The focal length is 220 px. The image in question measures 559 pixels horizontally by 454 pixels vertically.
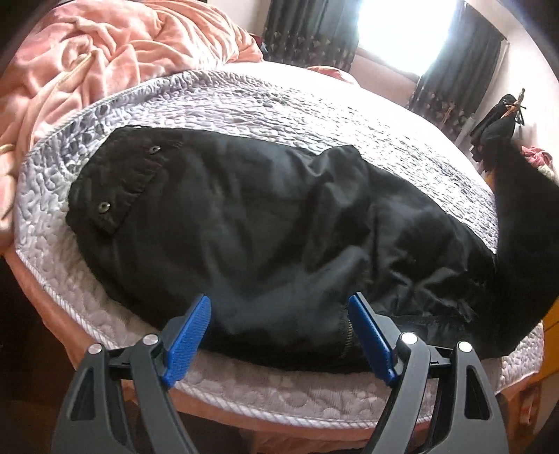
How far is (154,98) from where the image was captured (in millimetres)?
366

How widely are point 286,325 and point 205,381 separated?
79 mm

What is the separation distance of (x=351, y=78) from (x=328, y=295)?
2.064 metres

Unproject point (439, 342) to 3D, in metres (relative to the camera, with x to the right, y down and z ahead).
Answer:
(0.180, 0.118, 0.169)

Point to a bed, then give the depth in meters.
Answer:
(314, 115), 0.471 meters

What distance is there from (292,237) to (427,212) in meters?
0.181

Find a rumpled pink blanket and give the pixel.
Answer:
(105, 52)

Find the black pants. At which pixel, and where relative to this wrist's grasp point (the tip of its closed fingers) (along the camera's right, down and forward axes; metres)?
(244, 227), offset (-0.028, -0.043, 0.042)

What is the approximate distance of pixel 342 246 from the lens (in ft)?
0.649

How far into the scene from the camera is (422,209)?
0.754ft

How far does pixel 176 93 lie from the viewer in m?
0.415

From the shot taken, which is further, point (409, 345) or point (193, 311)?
point (193, 311)

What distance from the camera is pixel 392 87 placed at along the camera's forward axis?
2155 mm

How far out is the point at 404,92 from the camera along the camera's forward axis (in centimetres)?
214.5

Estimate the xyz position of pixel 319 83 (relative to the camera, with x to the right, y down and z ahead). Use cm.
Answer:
(19.6, -74.2, 83.2)

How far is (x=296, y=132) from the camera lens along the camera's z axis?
0.383m

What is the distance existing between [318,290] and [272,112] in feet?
1.362

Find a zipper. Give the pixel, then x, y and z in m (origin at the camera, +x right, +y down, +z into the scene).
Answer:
(347, 344), at (0.054, 0.084, 0.147)

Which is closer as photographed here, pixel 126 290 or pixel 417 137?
pixel 126 290

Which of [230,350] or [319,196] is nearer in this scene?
[230,350]

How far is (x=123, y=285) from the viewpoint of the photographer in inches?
5.31
